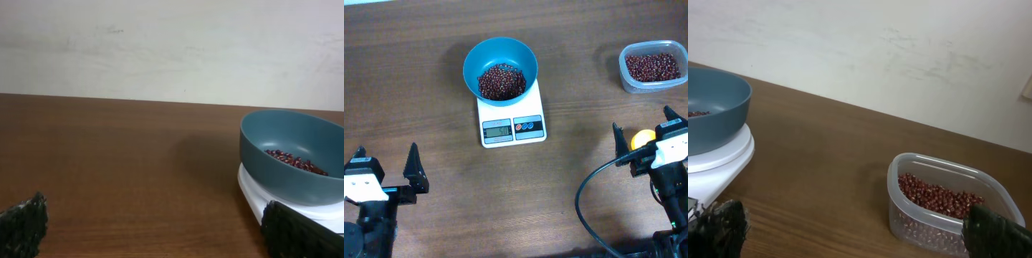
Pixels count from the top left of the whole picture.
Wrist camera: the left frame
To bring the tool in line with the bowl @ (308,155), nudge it right.
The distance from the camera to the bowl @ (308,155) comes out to 0.371 m.
